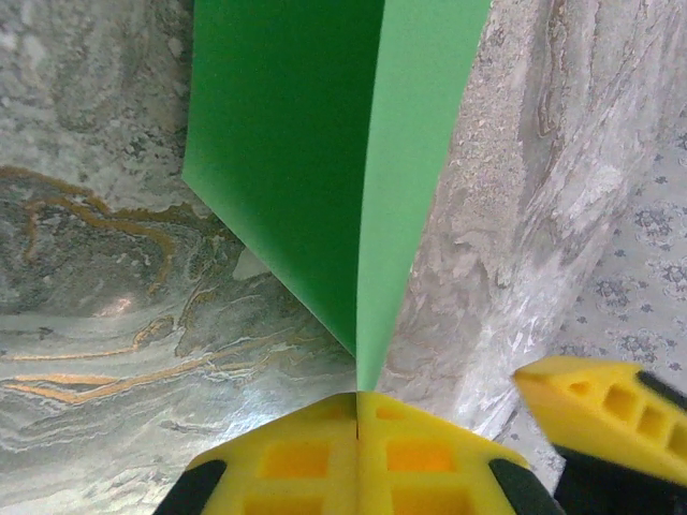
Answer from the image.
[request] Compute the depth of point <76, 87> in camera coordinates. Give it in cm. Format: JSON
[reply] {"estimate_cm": 6.5}
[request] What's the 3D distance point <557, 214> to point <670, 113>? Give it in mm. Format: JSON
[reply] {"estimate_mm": 292}
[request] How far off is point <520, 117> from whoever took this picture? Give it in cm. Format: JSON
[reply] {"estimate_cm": 18.6}
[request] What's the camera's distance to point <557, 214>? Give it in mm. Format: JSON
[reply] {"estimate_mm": 305}
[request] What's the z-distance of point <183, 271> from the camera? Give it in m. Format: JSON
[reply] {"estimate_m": 0.094}
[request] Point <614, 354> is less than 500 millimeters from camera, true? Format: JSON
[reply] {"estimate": false}
